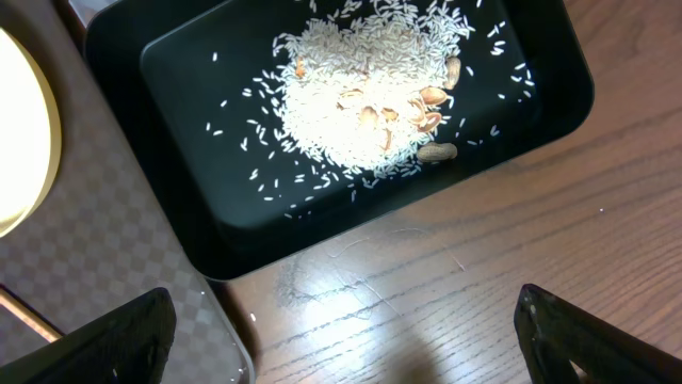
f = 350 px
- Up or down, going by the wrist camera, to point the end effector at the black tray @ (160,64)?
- up
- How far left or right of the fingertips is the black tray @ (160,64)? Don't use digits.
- left thirteen centimetres
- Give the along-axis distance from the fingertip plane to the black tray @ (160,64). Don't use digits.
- nineteen centimetres
